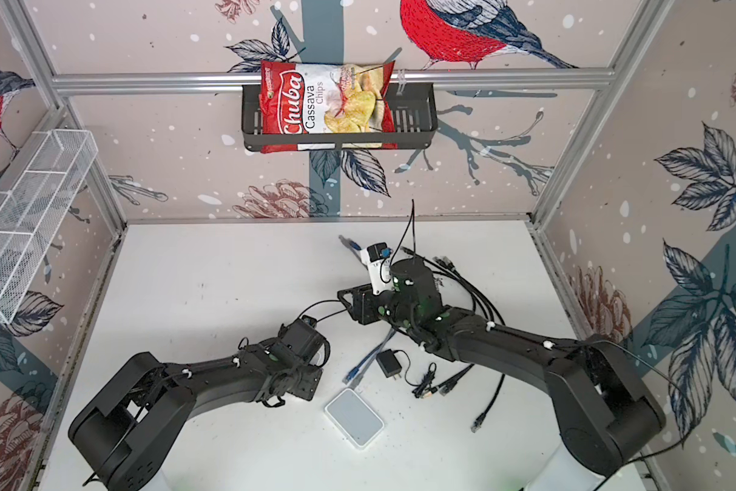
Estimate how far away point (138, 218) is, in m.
1.28
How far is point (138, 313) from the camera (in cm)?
105.7
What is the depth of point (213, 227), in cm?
128.2
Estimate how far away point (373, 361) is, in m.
0.96
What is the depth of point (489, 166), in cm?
117.7
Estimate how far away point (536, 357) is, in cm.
52.8
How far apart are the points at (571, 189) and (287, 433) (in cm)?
95.5
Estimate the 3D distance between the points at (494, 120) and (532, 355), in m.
0.73
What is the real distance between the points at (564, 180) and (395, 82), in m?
0.58
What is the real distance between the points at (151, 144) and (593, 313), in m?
1.16
